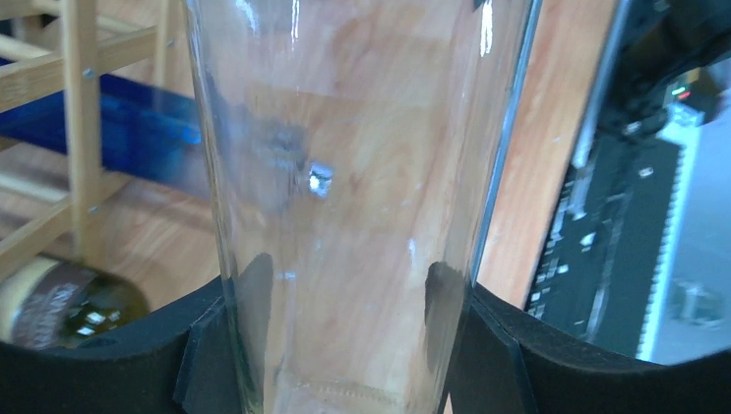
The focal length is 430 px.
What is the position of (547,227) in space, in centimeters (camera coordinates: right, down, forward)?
(19.0, 2.2, 44.8)

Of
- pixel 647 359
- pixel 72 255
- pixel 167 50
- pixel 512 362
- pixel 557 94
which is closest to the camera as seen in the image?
pixel 512 362

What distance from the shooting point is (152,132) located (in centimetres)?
32.8

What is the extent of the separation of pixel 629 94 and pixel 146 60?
1.665 feet

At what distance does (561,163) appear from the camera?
0.468 meters

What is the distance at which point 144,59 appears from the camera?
0.335 m

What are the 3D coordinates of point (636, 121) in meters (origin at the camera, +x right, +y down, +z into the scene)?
(0.303, -0.096, 0.482)

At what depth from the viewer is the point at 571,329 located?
1.384ft

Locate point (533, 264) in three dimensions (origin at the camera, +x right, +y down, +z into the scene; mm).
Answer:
(171, 58, 436)

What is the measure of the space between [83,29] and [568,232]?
17.77 inches

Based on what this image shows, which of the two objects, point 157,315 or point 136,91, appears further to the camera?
point 136,91

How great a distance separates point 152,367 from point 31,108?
1.208ft

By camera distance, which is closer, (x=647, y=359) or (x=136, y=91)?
(x=136, y=91)

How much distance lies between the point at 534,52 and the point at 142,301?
0.478 m

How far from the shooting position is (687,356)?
42.9cm

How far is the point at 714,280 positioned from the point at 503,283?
0.234 m

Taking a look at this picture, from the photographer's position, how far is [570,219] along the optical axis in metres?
0.453

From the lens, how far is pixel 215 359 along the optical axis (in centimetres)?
8.5

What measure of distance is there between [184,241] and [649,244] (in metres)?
0.477

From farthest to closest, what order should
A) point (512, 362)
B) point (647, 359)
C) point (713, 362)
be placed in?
point (647, 359) → point (512, 362) → point (713, 362)

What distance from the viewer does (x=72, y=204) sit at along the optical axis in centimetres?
29.7

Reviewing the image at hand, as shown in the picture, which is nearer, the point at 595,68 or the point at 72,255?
the point at 72,255

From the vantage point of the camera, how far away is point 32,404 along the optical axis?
41 millimetres
